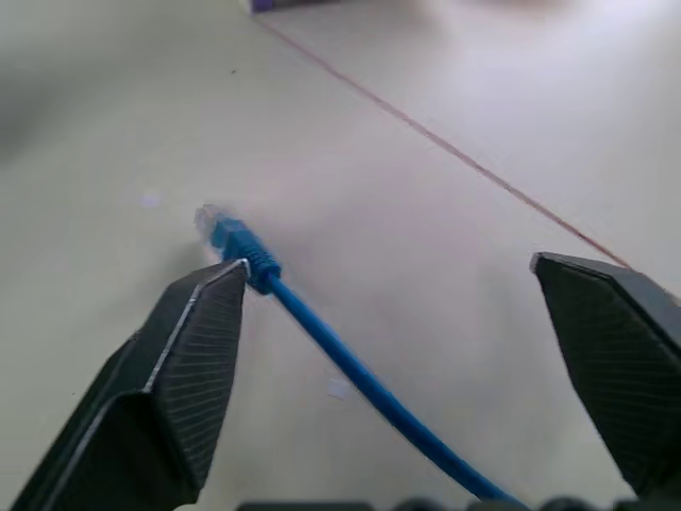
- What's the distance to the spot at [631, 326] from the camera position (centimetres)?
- The camera is 6.8 centimetres from the spot at [631, 326].
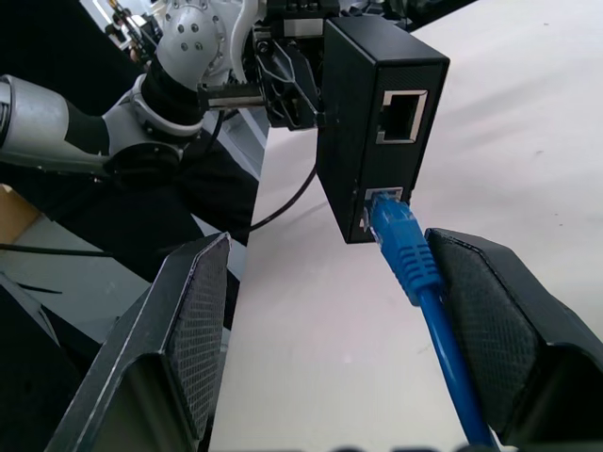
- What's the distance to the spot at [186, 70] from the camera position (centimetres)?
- The camera is 27.1 centimetres from the spot at [186, 70].
